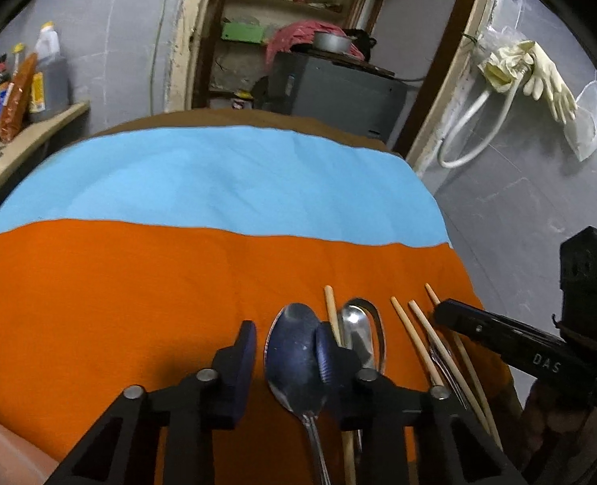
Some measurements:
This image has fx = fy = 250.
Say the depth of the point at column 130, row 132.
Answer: From the lens, the point at column 130, row 132 is about 0.204 meters away.
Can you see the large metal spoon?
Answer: Yes.
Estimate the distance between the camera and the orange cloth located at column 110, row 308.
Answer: Looking through the camera, the orange cloth located at column 110, row 308 is about 0.096 meters away.
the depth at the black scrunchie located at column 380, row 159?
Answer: I'd need a view that shows the black scrunchie, and this one doesn't.
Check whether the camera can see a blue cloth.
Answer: Yes.
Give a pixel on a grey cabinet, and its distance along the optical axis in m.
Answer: column 330, row 92, 0.820 meters
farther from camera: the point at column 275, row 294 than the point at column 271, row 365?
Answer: Yes.
